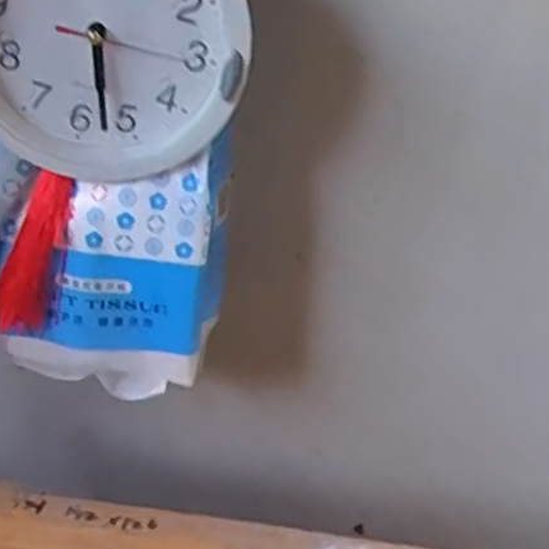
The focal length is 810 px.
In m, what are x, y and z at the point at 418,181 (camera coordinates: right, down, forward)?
(0.095, -0.061, 0.536)

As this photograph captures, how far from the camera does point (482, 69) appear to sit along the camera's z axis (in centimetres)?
50.9

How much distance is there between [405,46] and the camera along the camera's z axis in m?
0.498

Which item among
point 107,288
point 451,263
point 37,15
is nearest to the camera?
point 37,15

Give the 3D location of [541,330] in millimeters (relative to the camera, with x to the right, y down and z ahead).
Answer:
(186, 39, 573)

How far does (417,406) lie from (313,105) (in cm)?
23.7

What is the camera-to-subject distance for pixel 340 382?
614 millimetres

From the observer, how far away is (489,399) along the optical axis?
1.939 feet

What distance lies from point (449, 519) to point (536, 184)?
26.1 cm

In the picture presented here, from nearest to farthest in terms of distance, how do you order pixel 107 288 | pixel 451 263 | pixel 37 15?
1. pixel 37 15
2. pixel 107 288
3. pixel 451 263

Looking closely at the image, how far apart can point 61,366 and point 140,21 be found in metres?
0.211

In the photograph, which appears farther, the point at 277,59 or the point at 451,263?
the point at 451,263

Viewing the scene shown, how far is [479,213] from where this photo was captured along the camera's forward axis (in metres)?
0.548

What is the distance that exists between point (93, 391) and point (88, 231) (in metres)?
0.256

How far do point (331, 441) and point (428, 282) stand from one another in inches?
6.28

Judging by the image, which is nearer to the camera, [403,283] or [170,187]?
[170,187]

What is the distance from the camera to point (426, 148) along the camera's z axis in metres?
0.527

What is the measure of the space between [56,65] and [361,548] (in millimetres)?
332

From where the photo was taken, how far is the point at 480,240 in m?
0.555

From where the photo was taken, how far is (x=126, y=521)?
1.575 ft

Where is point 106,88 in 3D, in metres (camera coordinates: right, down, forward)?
(-0.090, -0.100, 0.431)

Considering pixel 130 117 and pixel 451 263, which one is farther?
pixel 451 263

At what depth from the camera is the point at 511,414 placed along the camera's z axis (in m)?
0.590
